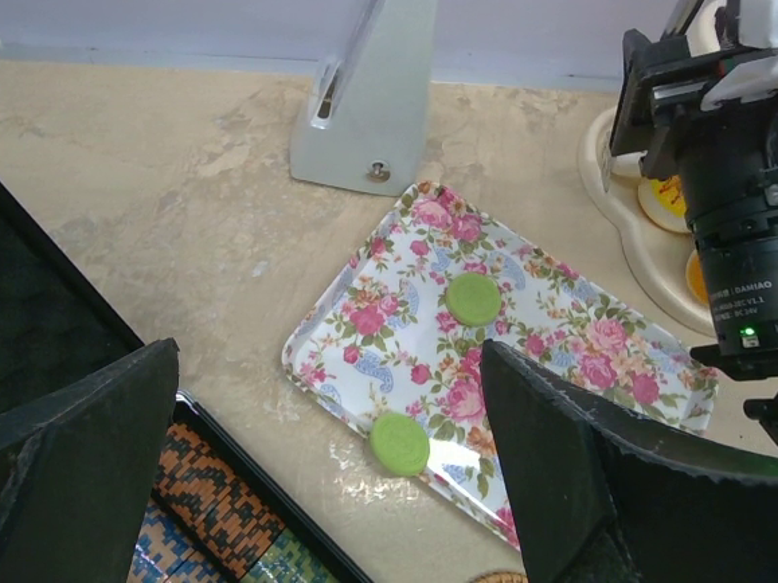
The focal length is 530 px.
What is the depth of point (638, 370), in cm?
42.2
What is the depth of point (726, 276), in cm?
23.4
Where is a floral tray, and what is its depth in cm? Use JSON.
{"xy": [379, 347], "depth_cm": 40.1}
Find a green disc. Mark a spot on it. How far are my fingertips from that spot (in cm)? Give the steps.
Where the fingertips would meet: at (327, 351), depth ~ 14.8 cm
Green disc: at (399, 442), depth ~ 35.8 cm
Forward = object depth - fingertip depth = 35.8 - 14.8 = 21.0 cm
Right of the fingertips ~ 3.8 cm
Down from the fingertips ~ 9.7 cm
Total distance = sqrt(forward**2 + right**2 + down**2) = sqrt(21.0**2 + 3.8**2 + 9.7**2) = 23.4 cm
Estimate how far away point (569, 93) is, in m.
0.548
